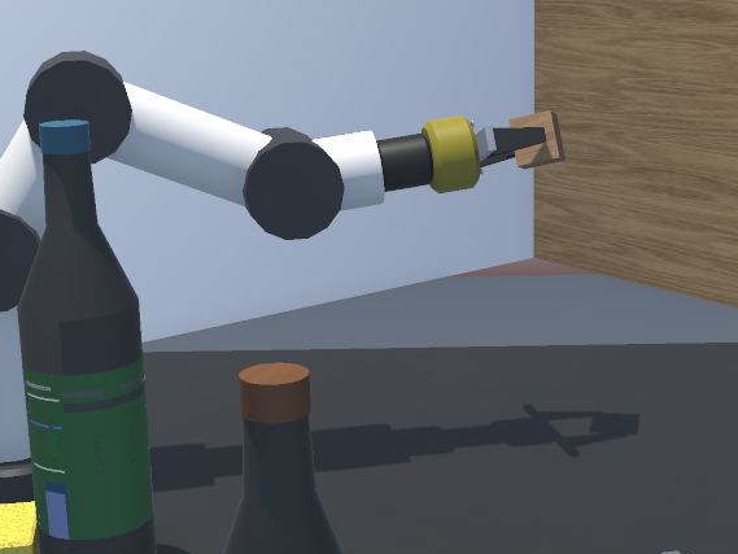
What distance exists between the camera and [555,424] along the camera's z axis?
1.181 m

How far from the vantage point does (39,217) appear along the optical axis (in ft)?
3.301

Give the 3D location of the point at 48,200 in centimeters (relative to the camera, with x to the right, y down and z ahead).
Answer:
(-19.8, -4.7, 86.4)

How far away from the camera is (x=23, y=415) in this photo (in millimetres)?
1037

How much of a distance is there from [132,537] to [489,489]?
0.934 feet

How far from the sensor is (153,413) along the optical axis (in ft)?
4.066

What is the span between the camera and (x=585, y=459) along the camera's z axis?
110.2 cm

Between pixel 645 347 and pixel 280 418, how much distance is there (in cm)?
86.4

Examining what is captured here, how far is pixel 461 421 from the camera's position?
47.13 inches

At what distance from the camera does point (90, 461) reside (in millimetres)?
877

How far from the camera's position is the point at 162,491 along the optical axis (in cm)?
106.6

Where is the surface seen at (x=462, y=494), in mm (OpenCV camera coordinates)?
(70, 163, 1042)

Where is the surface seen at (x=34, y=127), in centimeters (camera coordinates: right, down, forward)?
(-23.3, -10.4, 97.5)

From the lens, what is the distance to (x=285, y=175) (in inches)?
40.38

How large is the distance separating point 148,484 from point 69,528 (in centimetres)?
5.8
